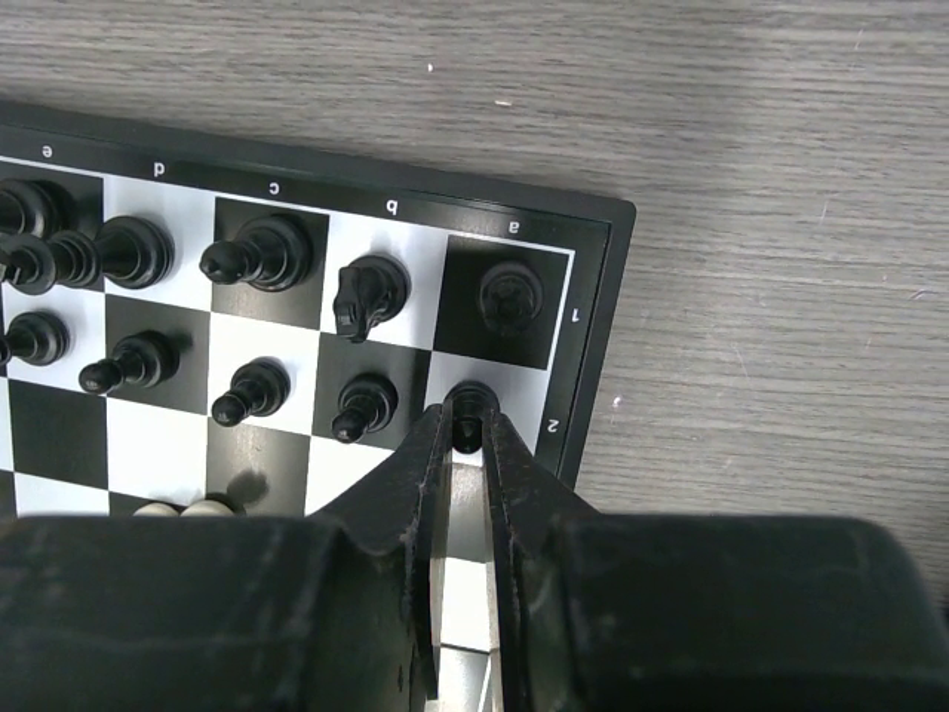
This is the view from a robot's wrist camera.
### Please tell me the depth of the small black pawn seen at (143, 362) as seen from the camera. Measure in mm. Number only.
158

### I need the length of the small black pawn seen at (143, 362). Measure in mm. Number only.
26

